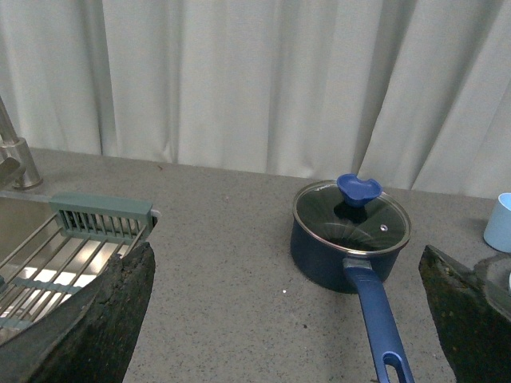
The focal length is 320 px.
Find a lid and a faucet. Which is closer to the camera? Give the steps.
Lid: at (386, 231), depth ≈ 43.9 cm
Faucet: at (18, 169), depth ≈ 57.9 cm
Depths: 43.9 < 57.9
Answer: lid
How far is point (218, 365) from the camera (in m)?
0.352
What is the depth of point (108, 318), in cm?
7.3
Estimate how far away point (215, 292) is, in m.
0.435
